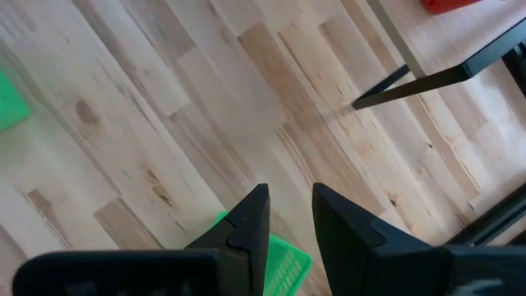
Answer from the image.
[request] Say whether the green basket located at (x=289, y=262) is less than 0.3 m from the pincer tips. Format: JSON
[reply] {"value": true}
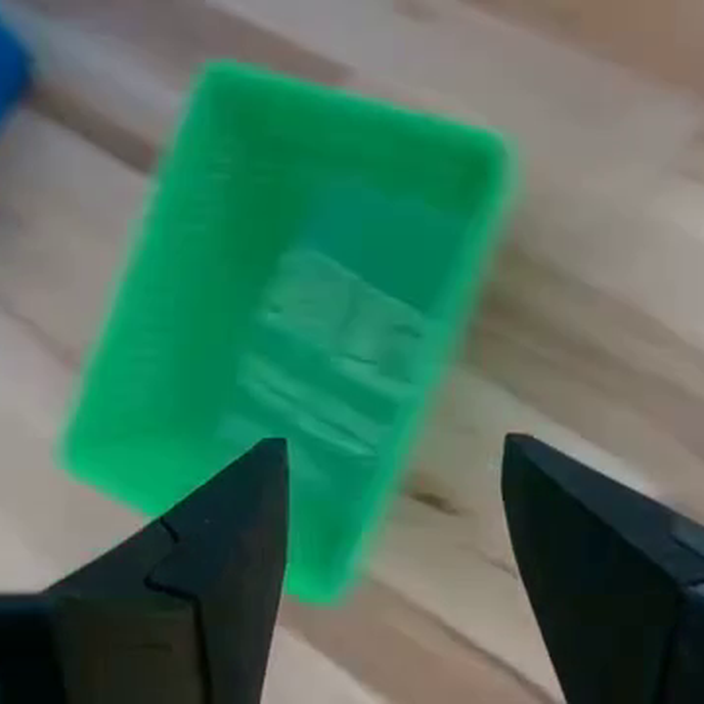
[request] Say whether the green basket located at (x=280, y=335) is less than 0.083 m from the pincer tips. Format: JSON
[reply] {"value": false}
